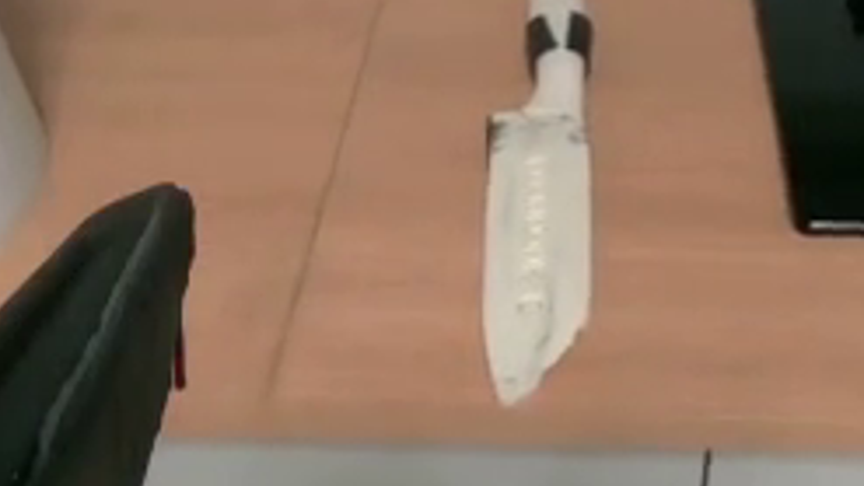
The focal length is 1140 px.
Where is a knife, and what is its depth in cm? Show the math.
Location: (540, 152)
Edge pixels: (488, 186), (590, 187)
Size in pixels = √((590 − 488)² + (187 − 186)²) = 102 px
True size ≈ 4.2 cm
Distance from the camera = focal length × true size ÷ size in pixels = 1140 × 4.2 ÷ 102 = 46.9 cm
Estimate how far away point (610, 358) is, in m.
0.419
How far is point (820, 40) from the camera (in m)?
0.565
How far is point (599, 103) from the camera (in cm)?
52.9
